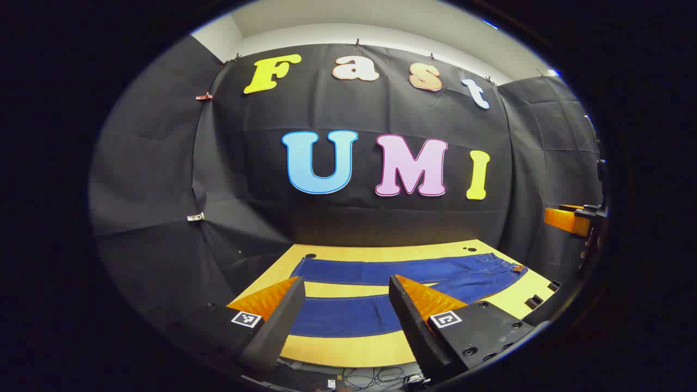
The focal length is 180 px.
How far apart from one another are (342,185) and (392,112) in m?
0.488

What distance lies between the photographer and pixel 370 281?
581mm

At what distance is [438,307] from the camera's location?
80 millimetres

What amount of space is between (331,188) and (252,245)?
1.864ft

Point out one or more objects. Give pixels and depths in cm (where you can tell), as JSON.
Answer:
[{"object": "jeans", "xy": [378, 313], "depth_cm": 38.9}, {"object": "table", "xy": [348, 348]}]

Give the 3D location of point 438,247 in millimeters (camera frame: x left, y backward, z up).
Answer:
(-538, -901, -326)

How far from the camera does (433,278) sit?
22.10 inches

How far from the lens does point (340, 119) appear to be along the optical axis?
75.6 centimetres

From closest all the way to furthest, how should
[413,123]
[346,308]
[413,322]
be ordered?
[413,322] < [346,308] < [413,123]

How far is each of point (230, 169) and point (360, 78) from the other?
88.7 centimetres

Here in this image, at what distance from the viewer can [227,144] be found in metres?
0.736

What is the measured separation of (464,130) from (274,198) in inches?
44.85

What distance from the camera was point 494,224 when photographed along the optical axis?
889 mm

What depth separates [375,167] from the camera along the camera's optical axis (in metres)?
0.805

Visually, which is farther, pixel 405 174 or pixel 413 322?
pixel 405 174

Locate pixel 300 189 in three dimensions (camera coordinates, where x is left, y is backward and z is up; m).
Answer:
(0.229, -0.810, 0.054)

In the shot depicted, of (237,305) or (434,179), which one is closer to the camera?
(237,305)

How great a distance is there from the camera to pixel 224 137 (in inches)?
28.60
